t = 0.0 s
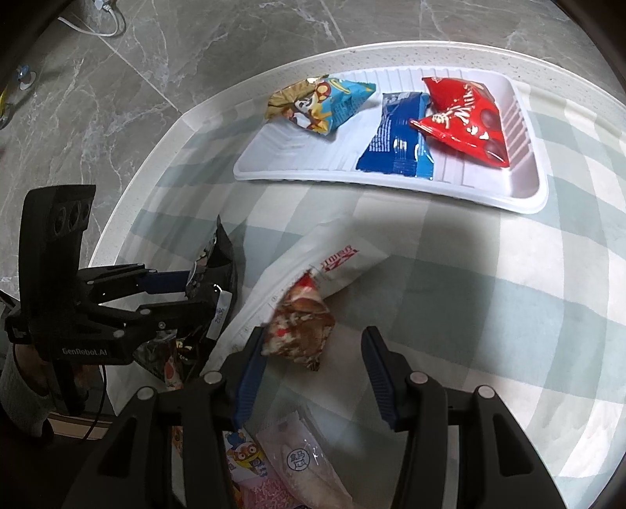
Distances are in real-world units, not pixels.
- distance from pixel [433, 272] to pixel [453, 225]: 36 millimetres
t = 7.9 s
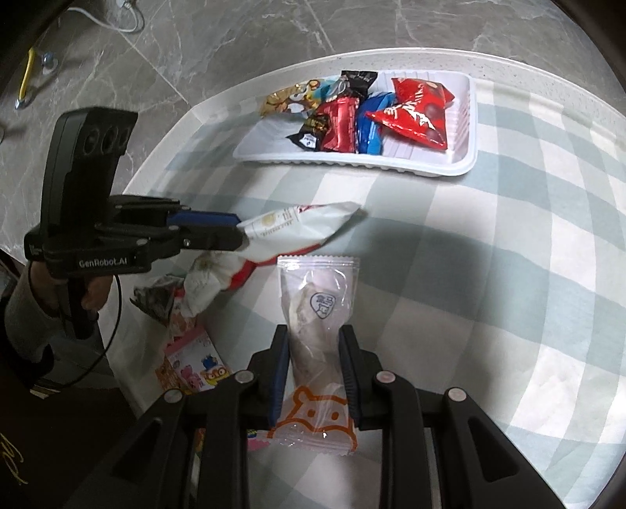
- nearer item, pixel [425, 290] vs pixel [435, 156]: pixel [425, 290]
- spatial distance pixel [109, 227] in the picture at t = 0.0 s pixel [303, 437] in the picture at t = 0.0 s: 542 millimetres
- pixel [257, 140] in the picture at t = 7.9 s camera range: 288 millimetres
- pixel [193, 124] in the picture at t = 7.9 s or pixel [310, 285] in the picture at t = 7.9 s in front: pixel [310, 285] in the picture at t = 7.9 s
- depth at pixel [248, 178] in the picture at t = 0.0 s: 216 millimetres
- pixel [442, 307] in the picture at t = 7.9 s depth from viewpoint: 136 millimetres
